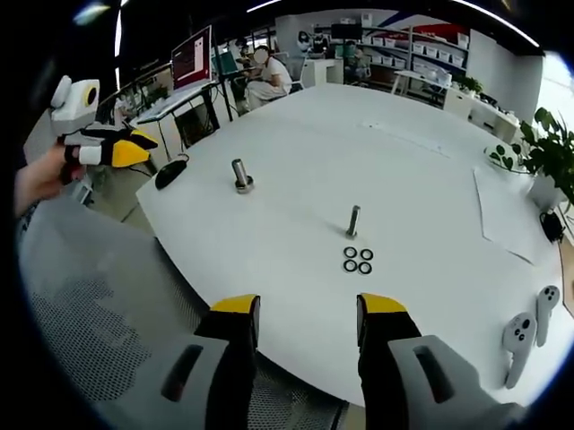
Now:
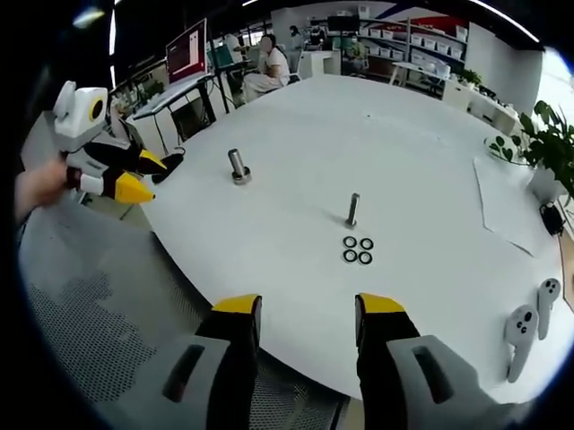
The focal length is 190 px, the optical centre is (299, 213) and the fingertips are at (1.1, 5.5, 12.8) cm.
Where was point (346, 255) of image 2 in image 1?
[347, 265]
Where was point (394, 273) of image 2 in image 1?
[393, 282]
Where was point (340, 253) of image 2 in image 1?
[340, 263]
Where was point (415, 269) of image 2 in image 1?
[414, 278]
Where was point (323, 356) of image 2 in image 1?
[322, 361]
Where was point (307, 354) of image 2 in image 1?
[306, 359]
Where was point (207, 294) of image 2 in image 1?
[208, 298]
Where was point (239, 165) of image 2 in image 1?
[242, 174]
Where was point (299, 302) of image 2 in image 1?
[298, 309]
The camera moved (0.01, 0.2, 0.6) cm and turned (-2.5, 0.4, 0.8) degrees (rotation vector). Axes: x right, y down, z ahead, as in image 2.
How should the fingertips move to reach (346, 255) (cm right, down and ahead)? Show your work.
Match in image 1: (347, 265)
Lens distortion: small
Corrected for the turn = (347, 265) rotated by (2.5, -0.4, -0.8) degrees = (346, 255)
Shift in x = 346 - 346 = 0 px, too small to triangulate
Estimated depth ≈ 24.0 cm
Right of the camera ≈ 6.2 cm
Down from the camera ≈ 5.6 cm
Offset = (right, down, depth) - fingertips = (6.2, 5.6, 24.0) - (1.1, 5.5, 12.8) = (5.1, 0.1, 11.2) cm
Would closing now pinch that exact spot? no
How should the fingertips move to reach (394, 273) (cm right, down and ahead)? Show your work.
Match in image 1: (393, 282)
Lens distortion: too large to triangulate
Estimated depth ≈ 21.5 cm
Right of the camera ≈ 12.2 cm
Down from the camera ≈ 7.9 cm
Offset = (right, down, depth) - fingertips = (12.2, 7.9, 21.5) - (1.1, 5.5, 12.8) = (11.1, 2.4, 8.7) cm
Would closing now pinch that exact spot? no
